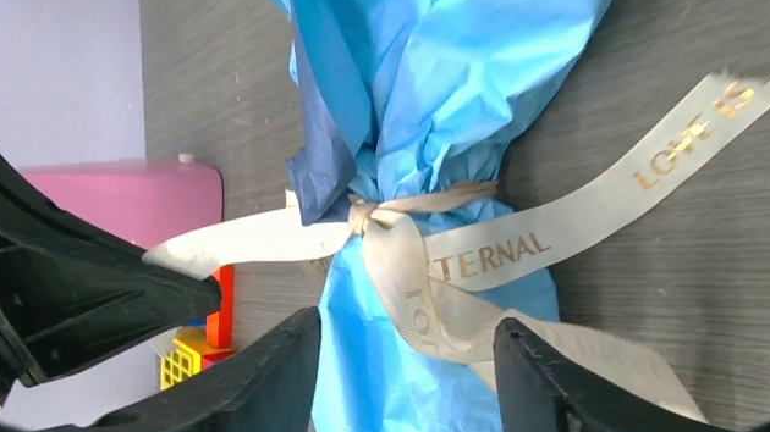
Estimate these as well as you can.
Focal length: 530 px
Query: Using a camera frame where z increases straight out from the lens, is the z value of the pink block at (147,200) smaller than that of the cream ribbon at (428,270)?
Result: no
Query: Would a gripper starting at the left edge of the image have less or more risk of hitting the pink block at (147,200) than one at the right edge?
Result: more
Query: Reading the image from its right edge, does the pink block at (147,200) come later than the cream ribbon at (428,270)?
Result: yes
